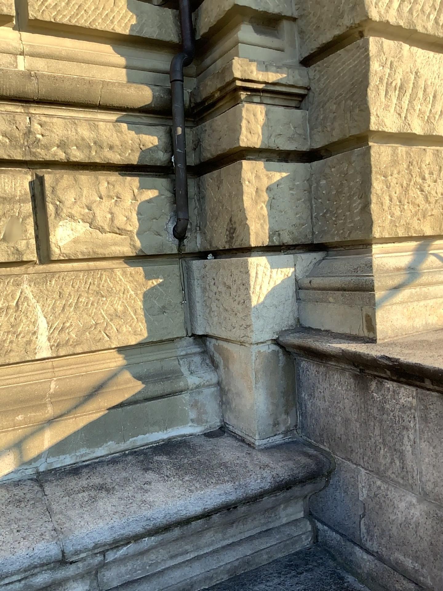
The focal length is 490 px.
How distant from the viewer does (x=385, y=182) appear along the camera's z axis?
243cm

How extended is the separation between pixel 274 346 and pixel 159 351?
0.72m

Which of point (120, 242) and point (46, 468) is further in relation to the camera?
point (120, 242)

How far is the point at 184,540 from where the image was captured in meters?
2.36

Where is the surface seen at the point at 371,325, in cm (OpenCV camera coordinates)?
(69, 17, 225)

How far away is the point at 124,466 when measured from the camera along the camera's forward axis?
8.02 feet

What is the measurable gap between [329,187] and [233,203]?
0.52m

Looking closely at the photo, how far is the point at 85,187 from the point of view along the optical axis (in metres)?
2.61

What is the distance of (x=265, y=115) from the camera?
2.62 meters

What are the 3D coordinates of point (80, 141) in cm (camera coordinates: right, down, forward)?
(-74, -78, 259)

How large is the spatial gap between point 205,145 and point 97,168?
0.64 meters

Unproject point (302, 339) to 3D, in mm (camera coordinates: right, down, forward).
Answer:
(412, 254, 2467)

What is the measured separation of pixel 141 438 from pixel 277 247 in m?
1.28

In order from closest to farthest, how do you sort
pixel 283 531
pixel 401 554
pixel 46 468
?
pixel 401 554, pixel 46 468, pixel 283 531

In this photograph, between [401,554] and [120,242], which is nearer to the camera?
[401,554]

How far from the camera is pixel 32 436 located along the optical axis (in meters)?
2.42

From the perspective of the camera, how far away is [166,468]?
7.87ft

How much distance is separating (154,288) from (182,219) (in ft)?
1.45

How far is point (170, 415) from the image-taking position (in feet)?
9.12

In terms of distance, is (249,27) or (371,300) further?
(249,27)

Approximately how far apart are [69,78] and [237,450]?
2.14 m

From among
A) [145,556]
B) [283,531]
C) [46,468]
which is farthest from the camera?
[283,531]

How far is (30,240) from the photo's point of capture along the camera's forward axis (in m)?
2.49
